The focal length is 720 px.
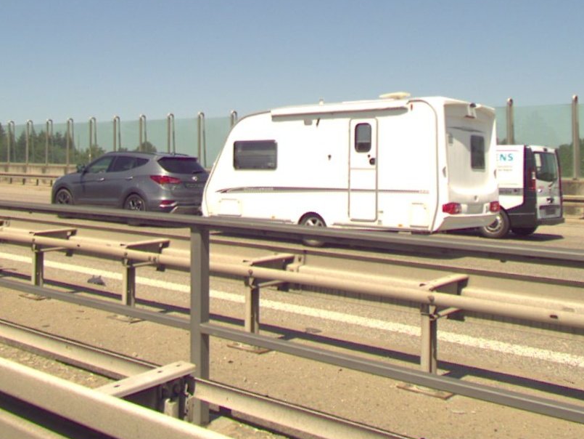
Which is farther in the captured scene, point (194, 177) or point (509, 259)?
point (194, 177)

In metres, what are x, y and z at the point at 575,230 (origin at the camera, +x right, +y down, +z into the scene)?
(3.81, 0.11, 10.22)

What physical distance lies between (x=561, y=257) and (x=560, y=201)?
8.72 ft

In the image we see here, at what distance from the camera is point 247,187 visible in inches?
562

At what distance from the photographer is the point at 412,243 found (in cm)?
1171

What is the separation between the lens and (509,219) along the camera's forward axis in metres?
10.8

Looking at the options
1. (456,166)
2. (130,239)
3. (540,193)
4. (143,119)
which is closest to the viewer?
(540,193)

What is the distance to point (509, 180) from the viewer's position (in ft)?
35.1

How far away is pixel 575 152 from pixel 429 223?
2.40 metres

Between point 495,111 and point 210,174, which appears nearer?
point 495,111

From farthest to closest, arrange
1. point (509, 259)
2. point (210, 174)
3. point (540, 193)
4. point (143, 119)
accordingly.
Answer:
point (143, 119)
point (210, 174)
point (509, 259)
point (540, 193)

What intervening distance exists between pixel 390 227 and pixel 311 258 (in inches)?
55.6

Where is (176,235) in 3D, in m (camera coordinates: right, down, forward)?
(-2.36, 0.32, 14.66)

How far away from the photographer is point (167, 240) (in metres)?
13.6

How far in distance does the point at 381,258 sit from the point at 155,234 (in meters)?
5.20

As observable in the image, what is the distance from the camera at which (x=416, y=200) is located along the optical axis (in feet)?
38.1

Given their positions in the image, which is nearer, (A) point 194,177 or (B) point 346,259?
(B) point 346,259

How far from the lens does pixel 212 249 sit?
12.3 metres

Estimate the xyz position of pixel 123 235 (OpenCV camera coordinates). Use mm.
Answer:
(-3348, 319, 14276)

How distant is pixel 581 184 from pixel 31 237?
7.14 m

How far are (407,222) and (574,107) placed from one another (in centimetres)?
300

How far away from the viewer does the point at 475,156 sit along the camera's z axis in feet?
36.1

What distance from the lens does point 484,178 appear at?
1094 cm
